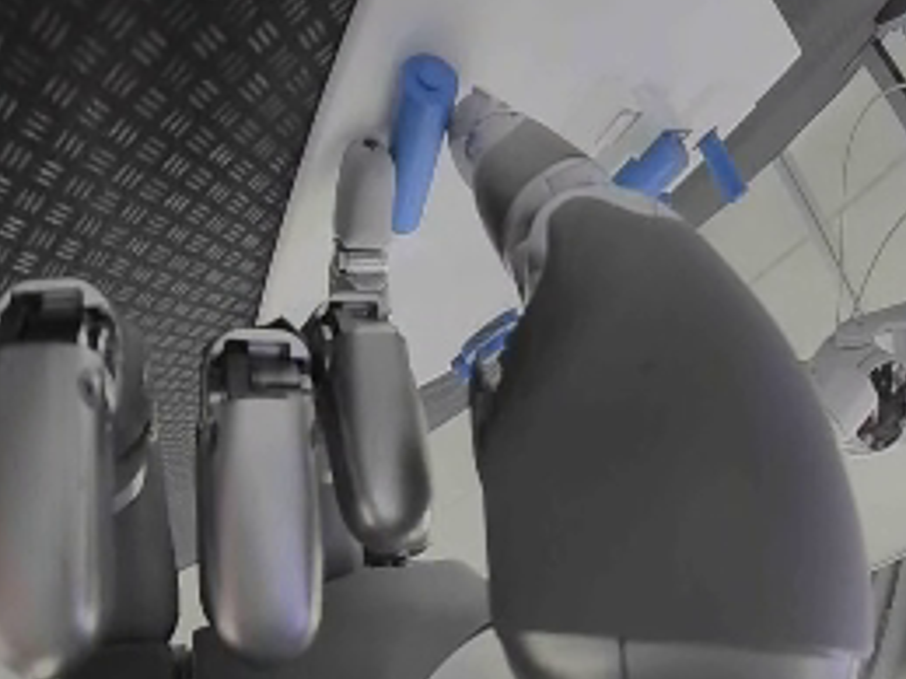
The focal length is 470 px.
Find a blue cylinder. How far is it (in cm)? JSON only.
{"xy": [428, 92], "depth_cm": 10.9}
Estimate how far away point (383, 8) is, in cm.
9.2
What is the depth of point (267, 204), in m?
0.13
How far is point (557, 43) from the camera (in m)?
0.13
